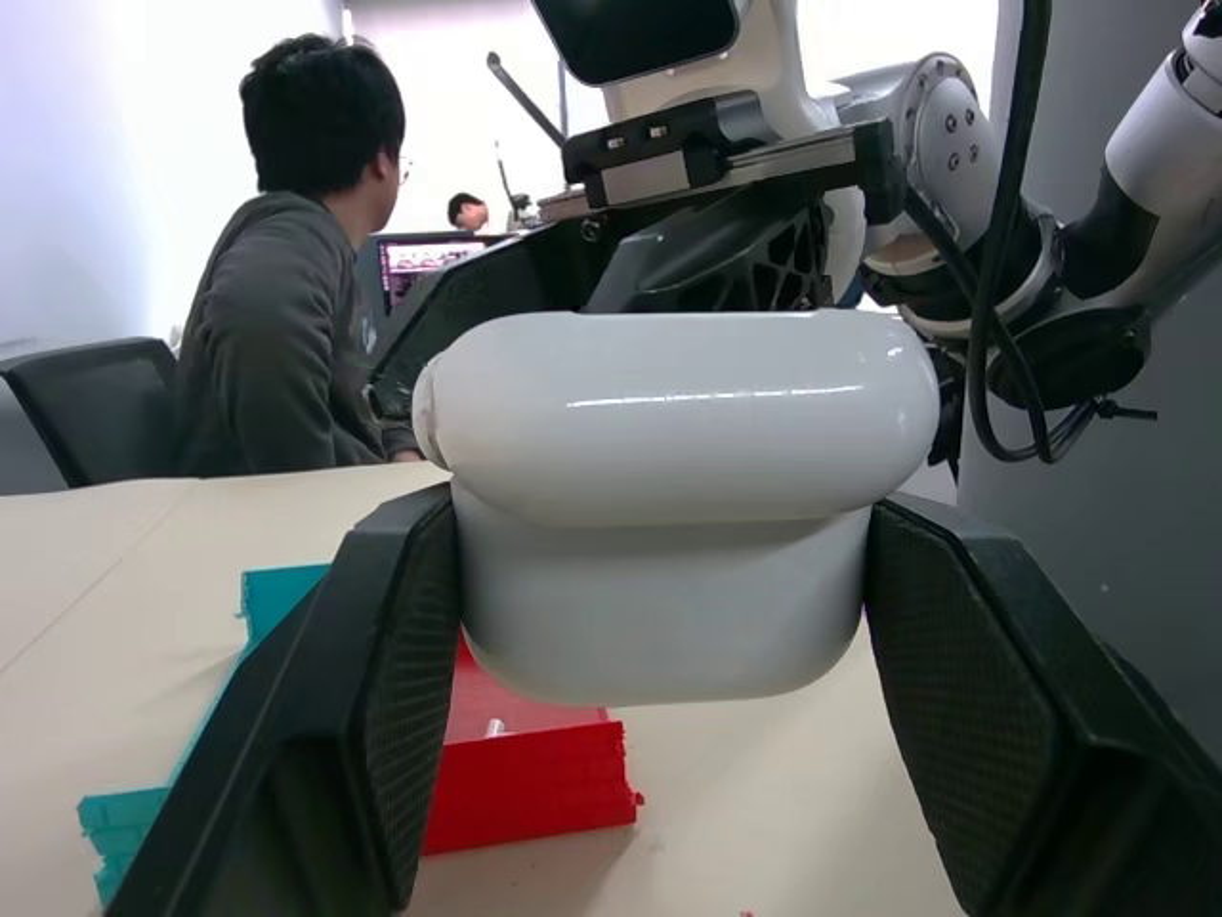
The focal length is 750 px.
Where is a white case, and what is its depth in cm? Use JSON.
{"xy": [669, 507], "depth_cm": 7.9}
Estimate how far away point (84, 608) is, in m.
0.46
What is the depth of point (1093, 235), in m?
0.30
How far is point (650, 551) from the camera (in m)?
0.09
